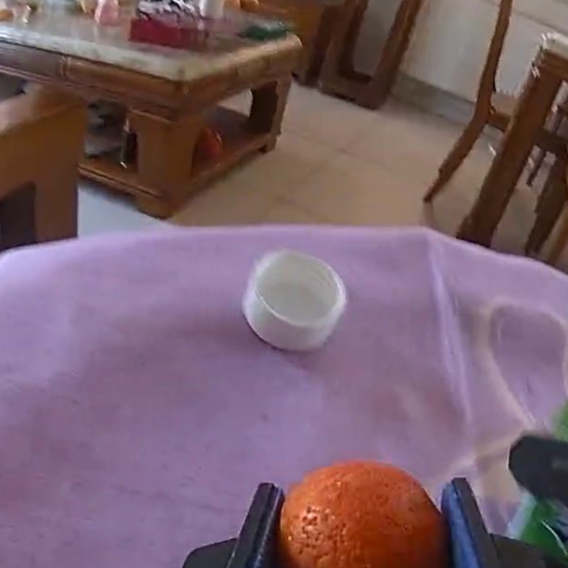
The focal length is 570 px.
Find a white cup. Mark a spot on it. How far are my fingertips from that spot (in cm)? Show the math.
Where the fingertips would meet: at (362, 508), depth ≈ 13.1 cm
White cup: at (292, 297), depth ≈ 20.9 cm
Forward = object depth - fingertip depth = 20.9 - 13.1 = 7.8 cm
Right of the fingertips ≈ -2.6 cm
Down from the fingertips ≈ -5.7 cm
Distance = sqrt(forward^2 + right^2 + down^2) = sqrt(7.8^2 + (-2.6)^2 + (-5.7)^2) = 10.0 cm
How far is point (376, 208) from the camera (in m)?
1.939
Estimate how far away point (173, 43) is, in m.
1.381
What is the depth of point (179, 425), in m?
0.174
